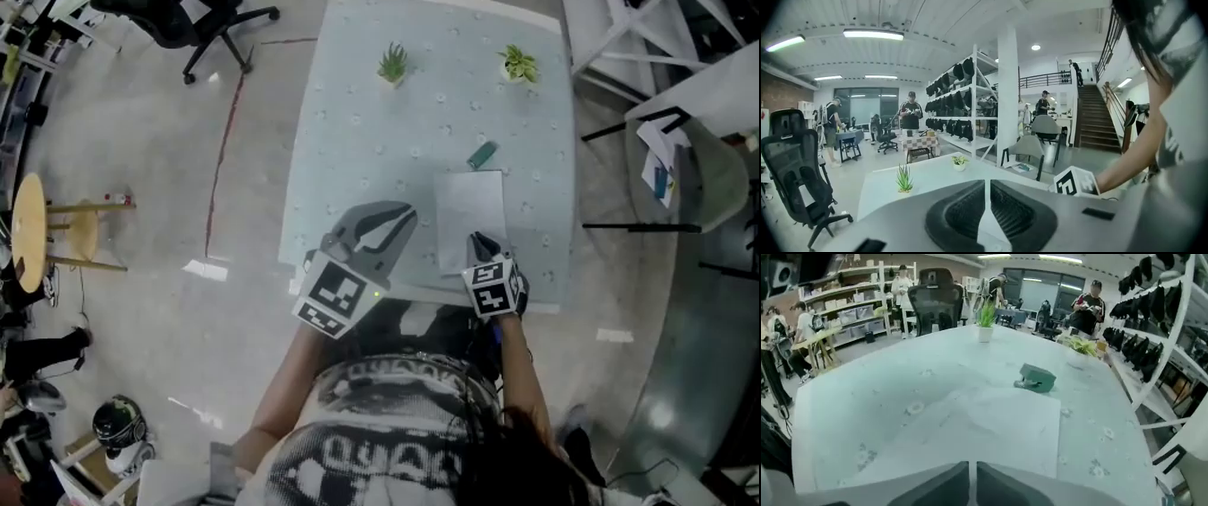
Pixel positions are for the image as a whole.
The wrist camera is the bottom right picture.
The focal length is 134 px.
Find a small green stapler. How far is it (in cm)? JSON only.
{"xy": [1037, 380], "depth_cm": 19.1}
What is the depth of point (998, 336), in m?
0.46
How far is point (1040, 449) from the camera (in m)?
0.13
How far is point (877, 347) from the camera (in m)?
2.58
